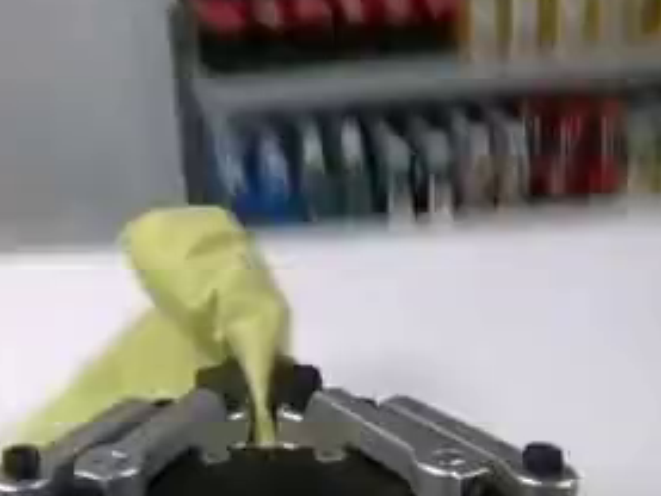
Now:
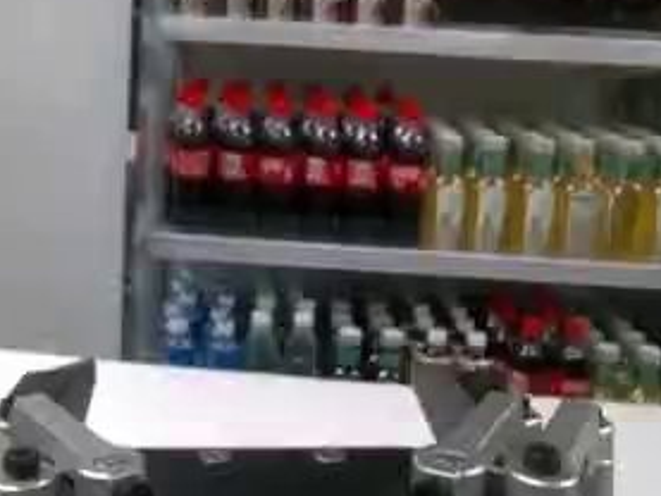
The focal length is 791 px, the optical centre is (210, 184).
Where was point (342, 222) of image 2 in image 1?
[381, 47]
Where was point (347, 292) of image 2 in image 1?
[382, 112]
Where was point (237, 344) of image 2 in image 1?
[292, 184]
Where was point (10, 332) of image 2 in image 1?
[49, 195]
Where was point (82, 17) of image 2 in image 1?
out of view
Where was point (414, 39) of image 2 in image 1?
out of view
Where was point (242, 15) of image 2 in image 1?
out of view
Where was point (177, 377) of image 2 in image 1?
[333, 250]
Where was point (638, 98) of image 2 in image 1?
out of view
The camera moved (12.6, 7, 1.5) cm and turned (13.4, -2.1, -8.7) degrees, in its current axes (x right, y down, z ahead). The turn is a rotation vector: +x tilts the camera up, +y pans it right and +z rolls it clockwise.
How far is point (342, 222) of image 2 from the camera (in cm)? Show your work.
Match in image 1: (381, 47)
Lens distortion: small
With the camera's turn undone = (381, 47) rotated by (-13.4, 2.1, 8.7) degrees = (415, 262)
Parallax in x = 415 - 342 = 73 px
Pixels from centre = 415 - 210 = 205 px
Depth = (focal length * move right - pixels from centre * move ahead) / parallax = (791 * 12.6 - 205 * 1.5) / 73 = (9966.6 - 307.5) / 73 = 9659.1 / 73 = 132.3 cm
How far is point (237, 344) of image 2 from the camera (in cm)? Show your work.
Match in image 1: (292, 184)
Lens distortion: small
With the camera's turn undone = (292, 184) rotated by (-13.4, 2.1, 8.7) degrees = (309, 387)
Parallax in x = 309 - 237 = 72 px
Pixels from centre = 309 - 210 = 99 px
Depth = (focal length * move right - pixels from centre * move ahead) / parallax = (791 * 12.6 - 99 * 1.5) / 72 = (9966.6 - 148.5) / 72 = 9818.1 / 72 = 136.4 cm
